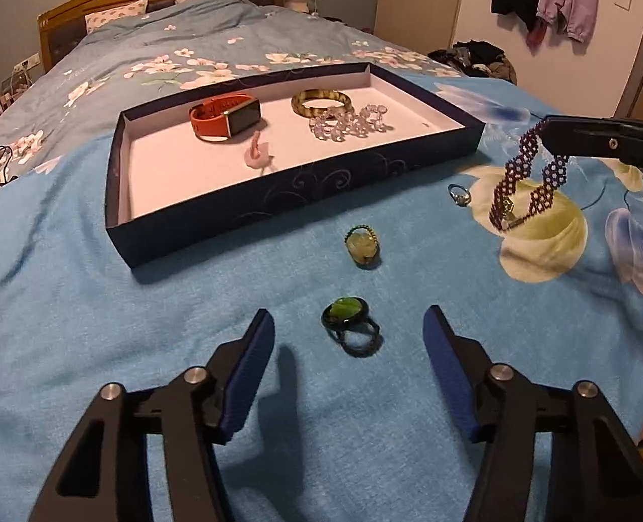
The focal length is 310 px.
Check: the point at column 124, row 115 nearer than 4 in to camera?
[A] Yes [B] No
B
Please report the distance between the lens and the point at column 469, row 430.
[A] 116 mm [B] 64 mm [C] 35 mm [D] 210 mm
B
